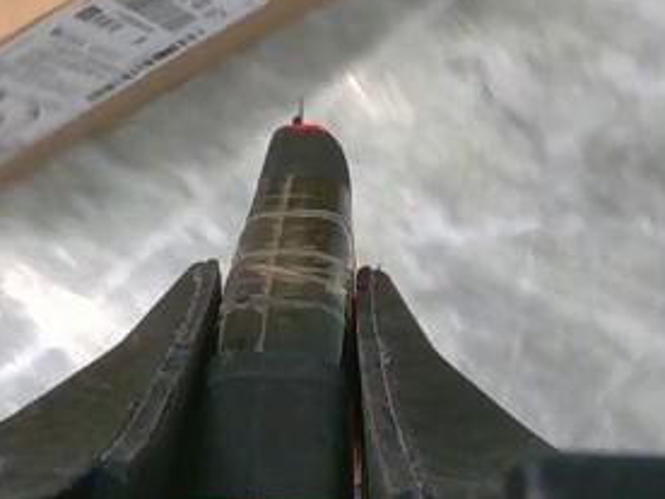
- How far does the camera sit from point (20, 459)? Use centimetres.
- Approx. 8.3 cm
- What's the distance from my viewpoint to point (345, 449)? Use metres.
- Approx. 0.119 m
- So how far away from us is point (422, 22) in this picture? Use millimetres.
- Approx. 342 mm
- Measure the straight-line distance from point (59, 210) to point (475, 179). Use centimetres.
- Approx. 16.2 cm
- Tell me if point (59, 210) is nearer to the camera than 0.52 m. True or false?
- True
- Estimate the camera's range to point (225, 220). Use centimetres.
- Approx. 35.6 cm
